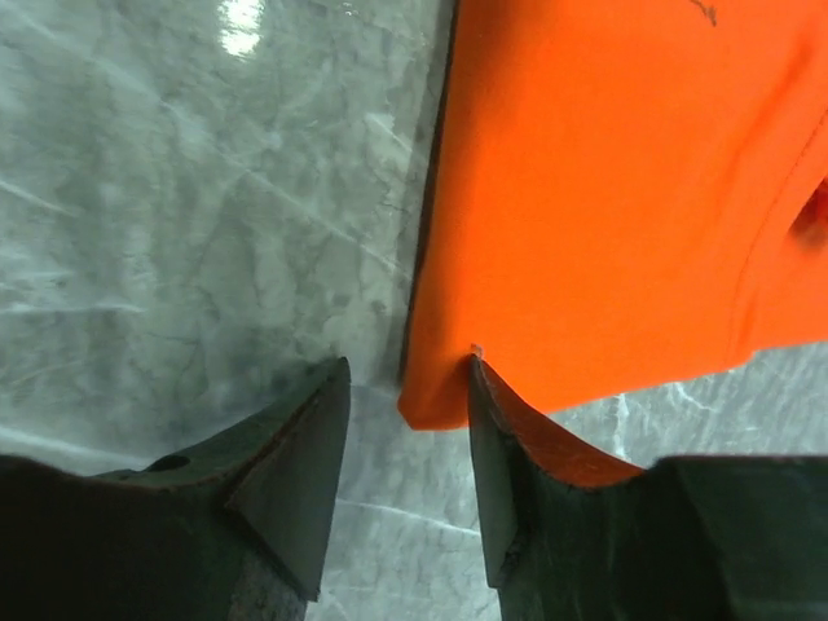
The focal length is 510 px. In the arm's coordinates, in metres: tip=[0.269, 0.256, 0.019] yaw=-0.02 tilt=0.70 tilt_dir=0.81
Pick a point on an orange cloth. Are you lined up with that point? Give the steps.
Orange cloth: at (634, 149)
Where the gripper would land, going straight down: (389, 355)
Gap right in the picture ≈ 0.081 m
Gap up in the picture ≈ 0.059 m
Picture right, in the arm's axes = (cos(yaw), sin(yaw)) = (cos(-0.02), sin(-0.02)) = (1.000, -0.020)
Picture up, in the arm's axes = (-sin(yaw), cos(yaw)) = (0.020, 1.000)
Move = gap right · picture right + gap up · picture up = 0.081 · (1.000, -0.020) + 0.059 · (0.020, 1.000) = (0.082, 0.057) m
Target = tip + move = (0.269, 0.256) + (0.082, 0.057) = (0.351, 0.313) m
Distance to move = √(0.082² + 0.057²) = 0.100 m
Lined up (within 0.02 m)? 0.100 ≥ 0.02, so no
